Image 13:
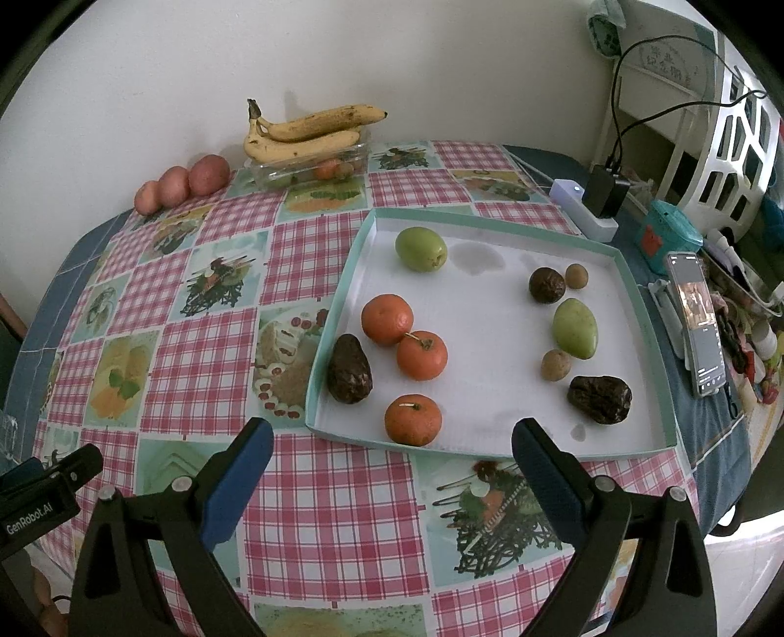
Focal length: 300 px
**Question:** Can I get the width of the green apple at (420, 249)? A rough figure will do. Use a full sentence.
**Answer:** A gripper closing on the green apple at (420, 249) needs an opening of about 0.05 meters.

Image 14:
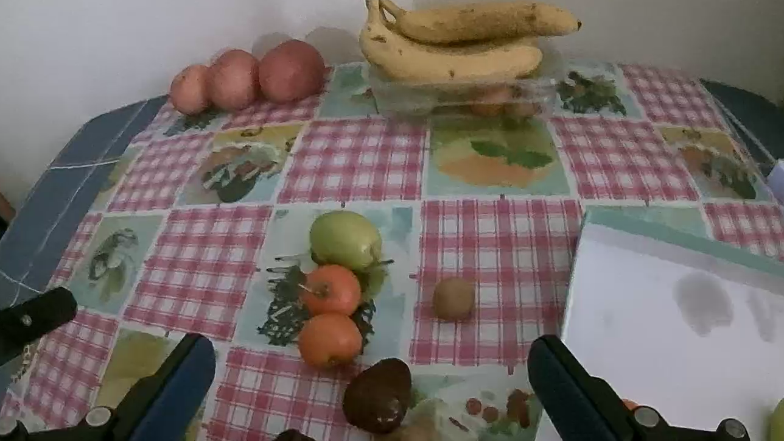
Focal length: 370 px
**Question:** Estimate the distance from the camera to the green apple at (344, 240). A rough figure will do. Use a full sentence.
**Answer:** The camera is separated from the green apple at (344, 240) by 0.24 meters.

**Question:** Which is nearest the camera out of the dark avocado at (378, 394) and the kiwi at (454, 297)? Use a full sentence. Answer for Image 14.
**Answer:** Of the dark avocado at (378, 394) and the kiwi at (454, 297), the one in front from the camera's view is the dark avocado.

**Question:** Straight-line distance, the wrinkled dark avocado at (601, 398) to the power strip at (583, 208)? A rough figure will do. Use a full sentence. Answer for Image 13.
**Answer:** The actual distance between the wrinkled dark avocado at (601, 398) and the power strip at (583, 208) is close to 0.28 meters.

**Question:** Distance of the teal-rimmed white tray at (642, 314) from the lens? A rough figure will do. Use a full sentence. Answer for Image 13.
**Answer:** The teal-rimmed white tray at (642, 314) appears at a camera distance of 0.22 meters.

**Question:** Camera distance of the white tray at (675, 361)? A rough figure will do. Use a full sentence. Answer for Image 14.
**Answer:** From the lens, the white tray at (675, 361) is about 0.17 meters away.

